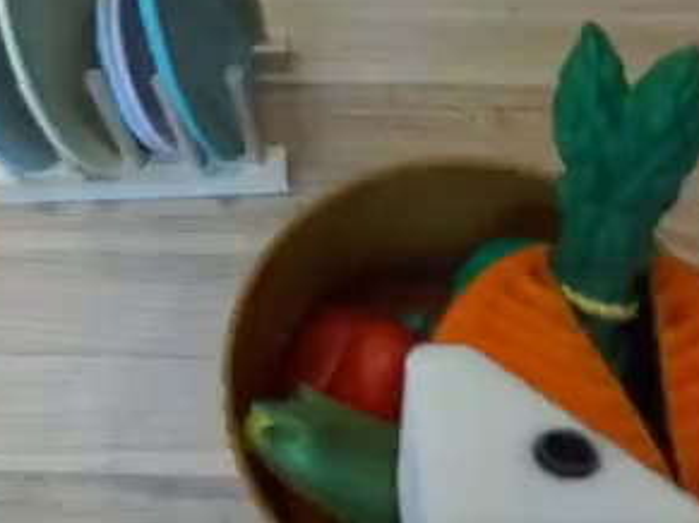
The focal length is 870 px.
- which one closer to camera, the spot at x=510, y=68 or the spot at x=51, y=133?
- The spot at x=51, y=133
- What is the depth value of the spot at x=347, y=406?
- Around 27.3 cm
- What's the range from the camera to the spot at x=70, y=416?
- Around 33.9 cm
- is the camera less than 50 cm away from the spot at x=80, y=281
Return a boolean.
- True
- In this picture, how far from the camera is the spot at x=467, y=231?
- Around 29.2 cm
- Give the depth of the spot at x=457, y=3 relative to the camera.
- Around 43.0 cm
